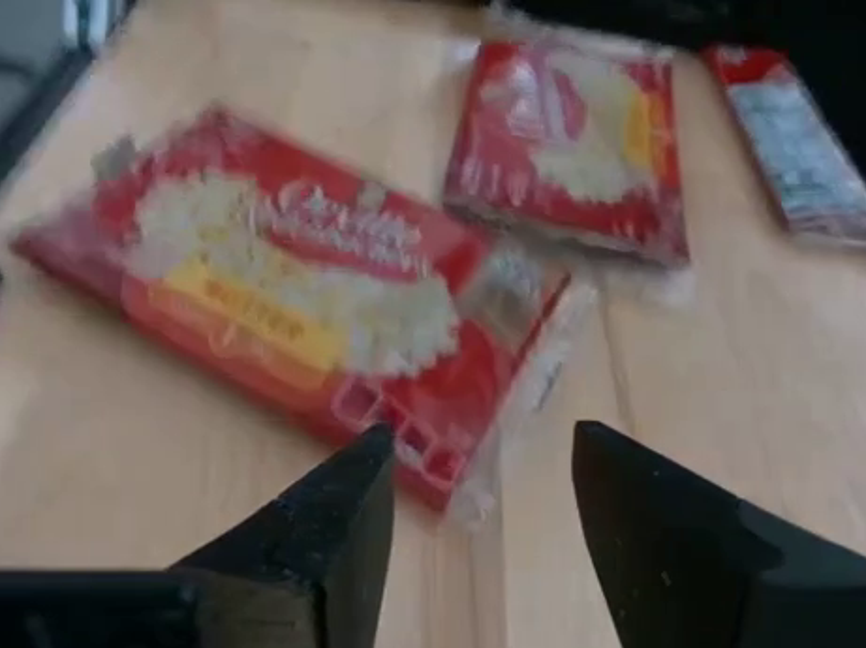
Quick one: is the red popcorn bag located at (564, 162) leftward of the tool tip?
No.
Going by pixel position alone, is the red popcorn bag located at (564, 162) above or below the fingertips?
Above.
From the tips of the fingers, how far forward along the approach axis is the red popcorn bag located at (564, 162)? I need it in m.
0.176
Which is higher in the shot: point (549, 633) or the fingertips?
The fingertips.
